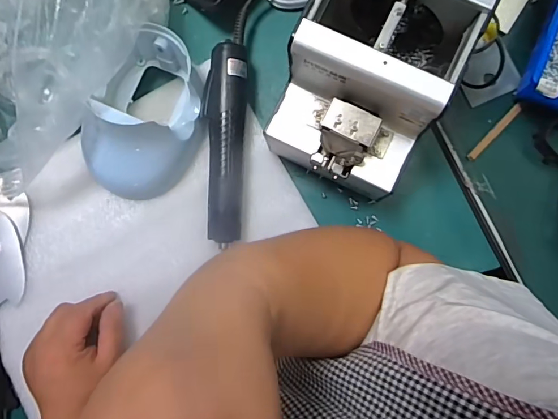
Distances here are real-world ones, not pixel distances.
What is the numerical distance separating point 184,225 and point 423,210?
0.822 ft

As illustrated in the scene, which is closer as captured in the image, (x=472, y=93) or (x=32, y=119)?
(x=32, y=119)

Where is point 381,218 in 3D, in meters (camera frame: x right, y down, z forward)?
(0.106, 0.009, 0.435)

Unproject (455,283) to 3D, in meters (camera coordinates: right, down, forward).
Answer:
(0.122, 0.052, 0.290)

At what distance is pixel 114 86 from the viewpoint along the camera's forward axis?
43.1 centimetres

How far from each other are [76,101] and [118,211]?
0.119 metres

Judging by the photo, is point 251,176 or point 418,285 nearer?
point 418,285

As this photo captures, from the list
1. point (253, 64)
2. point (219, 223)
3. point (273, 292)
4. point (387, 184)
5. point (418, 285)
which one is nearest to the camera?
point (273, 292)

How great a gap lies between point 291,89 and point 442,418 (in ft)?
0.898

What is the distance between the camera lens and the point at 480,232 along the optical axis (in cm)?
42.5

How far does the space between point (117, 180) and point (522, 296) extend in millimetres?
387

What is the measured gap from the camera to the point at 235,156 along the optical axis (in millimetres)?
416

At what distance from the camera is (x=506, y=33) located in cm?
44.1

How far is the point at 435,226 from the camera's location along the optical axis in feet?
1.424

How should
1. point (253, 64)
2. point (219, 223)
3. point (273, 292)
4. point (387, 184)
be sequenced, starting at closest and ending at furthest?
point (273, 292) < point (387, 184) < point (219, 223) < point (253, 64)

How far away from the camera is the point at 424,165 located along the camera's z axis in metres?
0.429

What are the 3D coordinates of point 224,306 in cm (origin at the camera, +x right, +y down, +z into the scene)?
(-2.3, 4.2, 18.0)

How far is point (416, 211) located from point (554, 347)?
215 mm

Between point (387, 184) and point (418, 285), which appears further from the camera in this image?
point (387, 184)

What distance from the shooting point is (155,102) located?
0.449 m

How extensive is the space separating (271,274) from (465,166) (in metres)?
0.310

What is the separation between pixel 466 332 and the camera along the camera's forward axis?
25.4 cm

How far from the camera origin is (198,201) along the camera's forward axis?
1.437ft
